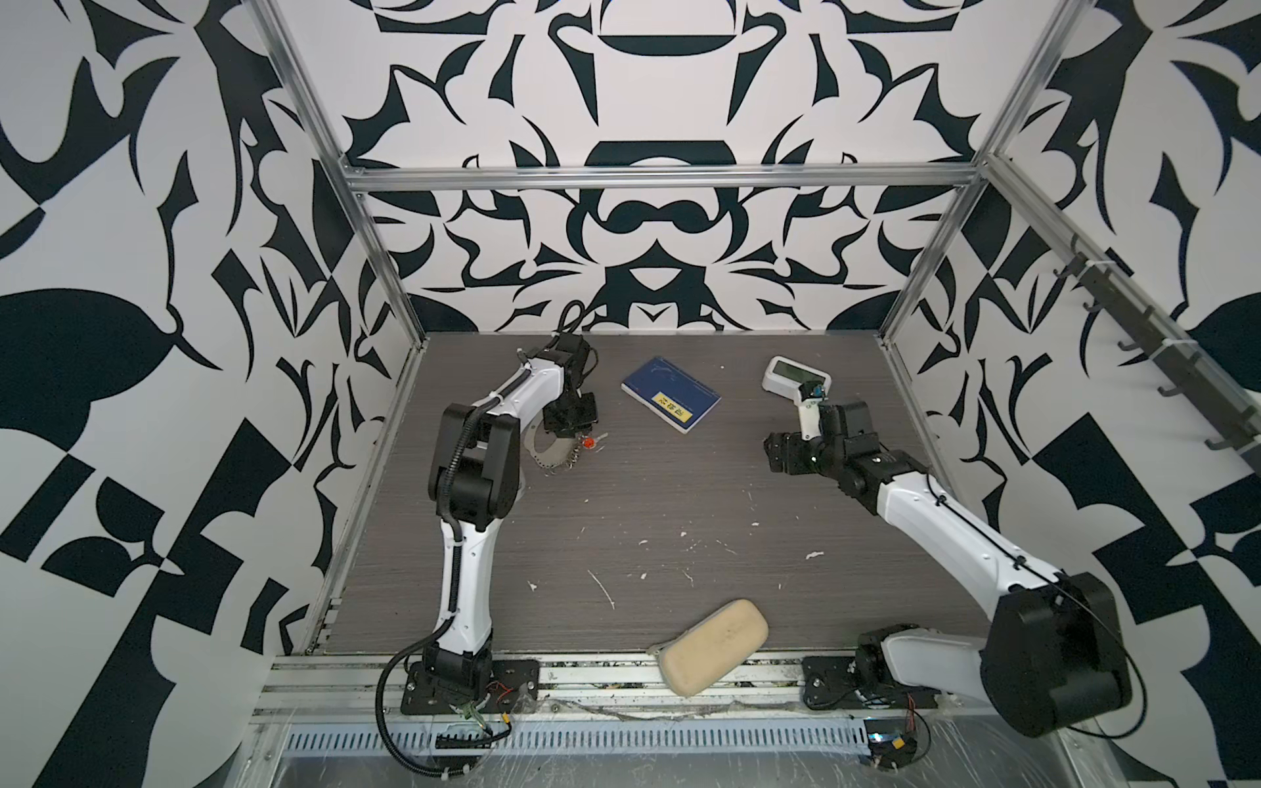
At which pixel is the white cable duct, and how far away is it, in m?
(754, 734), 0.719 m
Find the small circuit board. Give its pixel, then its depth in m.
(892, 743), 0.716 m
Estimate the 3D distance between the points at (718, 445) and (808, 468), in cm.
28.7
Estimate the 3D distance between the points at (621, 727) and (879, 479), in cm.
51.3
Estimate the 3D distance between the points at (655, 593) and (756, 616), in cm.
17.1
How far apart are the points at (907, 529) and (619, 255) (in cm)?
78.1
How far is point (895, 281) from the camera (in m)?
1.159
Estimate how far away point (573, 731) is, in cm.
72.0
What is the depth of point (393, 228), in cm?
103.5
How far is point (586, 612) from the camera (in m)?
0.828
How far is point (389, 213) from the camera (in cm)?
101.7
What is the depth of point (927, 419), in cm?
113.3
